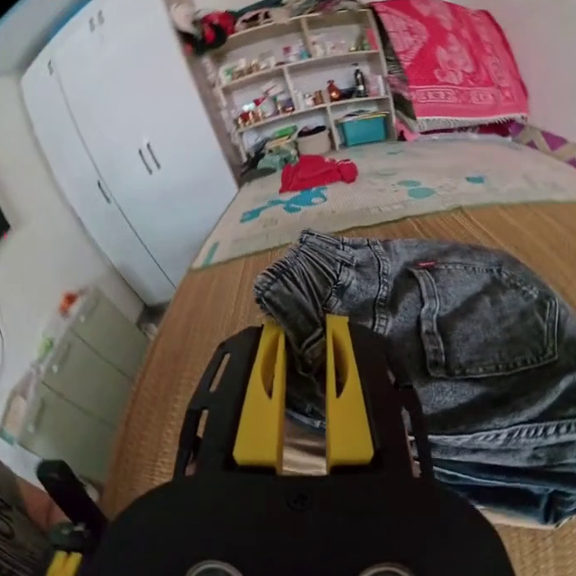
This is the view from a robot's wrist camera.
### So how far away from us is the spot at [142, 225] in this picture (feet)? Format: JSON
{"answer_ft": 5.3}

### Depth-wise, which is further back, the spot at [203, 162] or the spot at [354, 125]? Format: JSON
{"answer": "spot at [354, 125]"}

### Find the real distance, not the image one, between the spot at [175, 232] and the spot at [261, 129]. Measure in feet. Format: JSON
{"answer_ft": 4.1}

### closer to camera: the spot at [147, 221] or the spot at [261, 129]? Format: JSON
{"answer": "spot at [147, 221]"}

### Tell me how far into the scene the spot at [122, 240] sits, measured from the camera. Measure in feet. Format: JSON
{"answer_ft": 5.5}

### Find the distance between the spot at [175, 232] and the camera. Measure in feet. Format: JSON
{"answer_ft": 5.5}

